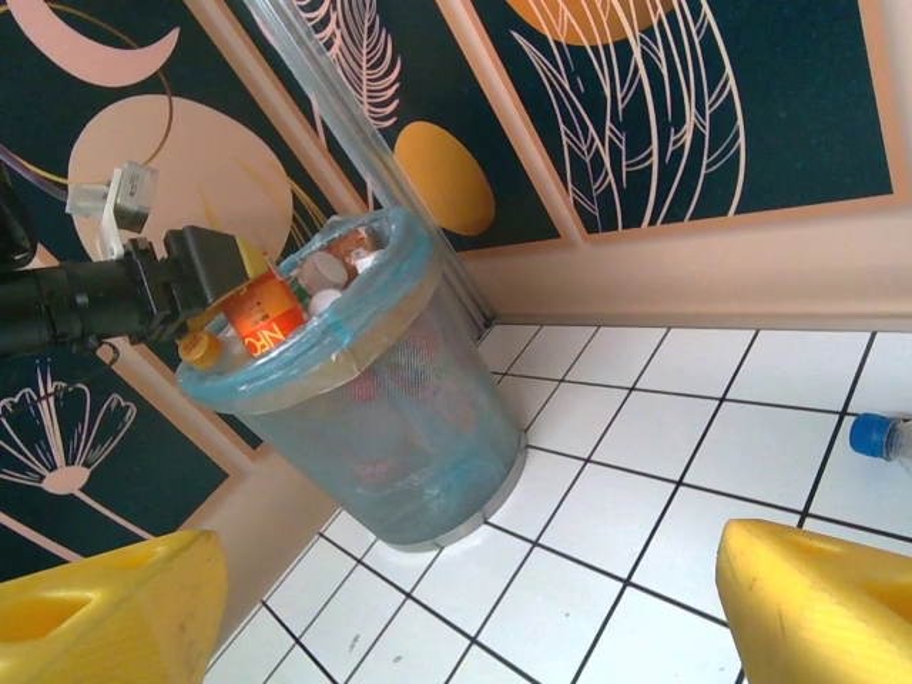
> If the image were mirrored left-to-right, which side would the plastic bottle at (875, 435) be on relative to the orange-label bottle at (264, 312), right or left?
left
> If the plastic bottle at (875, 435) must end up exactly halfway across the photo, which way does it travel, right or left?
left
